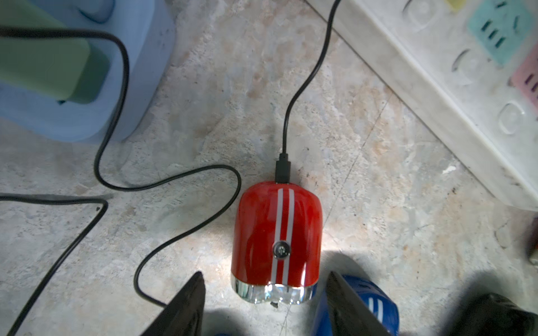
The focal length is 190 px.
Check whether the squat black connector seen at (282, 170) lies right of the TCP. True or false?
True.
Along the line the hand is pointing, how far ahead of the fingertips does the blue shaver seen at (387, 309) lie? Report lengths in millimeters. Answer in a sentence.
Moving straight along its axis, the tool tip reaches the level of the blue shaver seen at (387, 309) after 8 mm.
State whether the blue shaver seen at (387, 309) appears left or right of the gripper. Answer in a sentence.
For alignment with the blue shaver seen at (387, 309), the direction of travel is right.
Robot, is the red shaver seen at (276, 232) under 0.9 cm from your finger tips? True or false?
False.
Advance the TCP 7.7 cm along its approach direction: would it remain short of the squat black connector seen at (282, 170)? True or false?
False.
